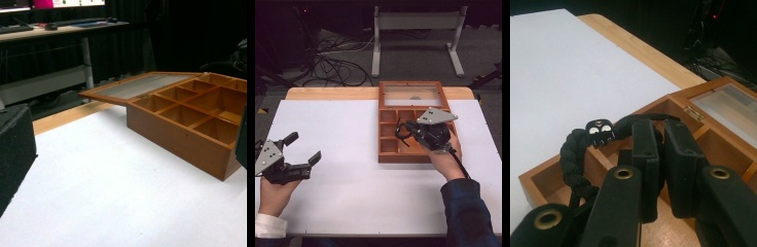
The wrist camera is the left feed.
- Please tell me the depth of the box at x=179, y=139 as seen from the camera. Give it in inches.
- 12.8 inches.
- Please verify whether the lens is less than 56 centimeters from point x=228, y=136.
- Yes.
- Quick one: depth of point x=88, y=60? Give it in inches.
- 71.1 inches.
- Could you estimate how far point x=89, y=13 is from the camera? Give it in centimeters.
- 200.0 centimeters.
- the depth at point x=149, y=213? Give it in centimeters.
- 25.2 centimeters.
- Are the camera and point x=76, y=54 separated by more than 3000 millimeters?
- No.
